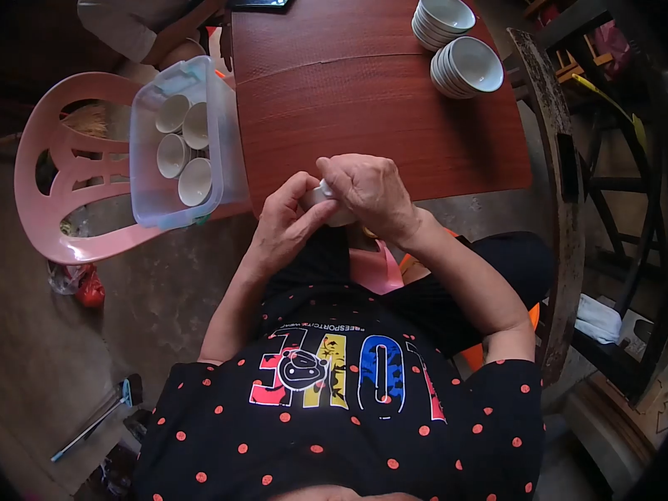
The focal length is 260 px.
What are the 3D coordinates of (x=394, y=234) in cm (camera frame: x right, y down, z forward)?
(6.4, -1.7, 26.4)

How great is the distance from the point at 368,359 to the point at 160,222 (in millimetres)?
423

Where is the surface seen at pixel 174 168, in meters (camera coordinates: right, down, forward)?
(-0.356, -0.183, 0.472)

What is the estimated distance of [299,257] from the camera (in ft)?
1.66

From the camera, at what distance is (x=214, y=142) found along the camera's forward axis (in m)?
0.37

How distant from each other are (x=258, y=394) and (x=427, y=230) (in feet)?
0.79

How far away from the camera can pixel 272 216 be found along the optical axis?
261mm

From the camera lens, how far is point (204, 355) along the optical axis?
12.98 inches

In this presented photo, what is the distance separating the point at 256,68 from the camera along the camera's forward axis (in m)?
0.39

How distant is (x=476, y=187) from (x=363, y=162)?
0.32m

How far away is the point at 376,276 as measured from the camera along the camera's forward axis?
0.58 metres

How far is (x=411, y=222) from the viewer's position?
0.26m

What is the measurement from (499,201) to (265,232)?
1.03 metres

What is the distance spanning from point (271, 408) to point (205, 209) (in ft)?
1.07

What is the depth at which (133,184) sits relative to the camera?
15.52 inches

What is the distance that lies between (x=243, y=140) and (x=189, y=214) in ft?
0.55

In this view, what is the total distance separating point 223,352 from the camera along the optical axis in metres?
0.31

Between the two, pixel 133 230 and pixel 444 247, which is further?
pixel 133 230

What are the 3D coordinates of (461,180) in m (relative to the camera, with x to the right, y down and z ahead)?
(0.242, -0.131, 0.430)
